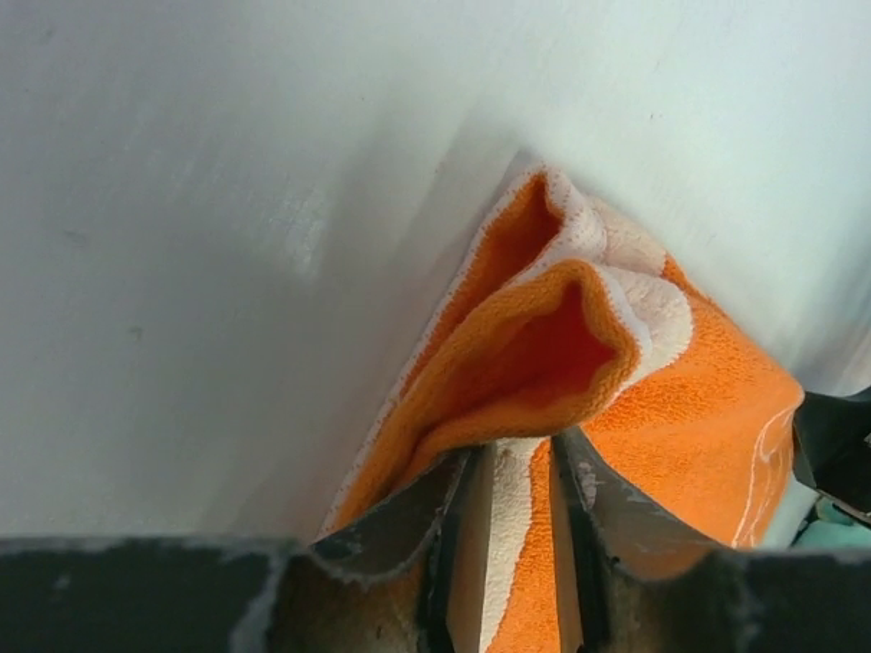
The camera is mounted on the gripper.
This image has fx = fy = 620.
right shift needed to reach the orange towel at (575, 337)? Answer in JSON.
Answer: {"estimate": true}
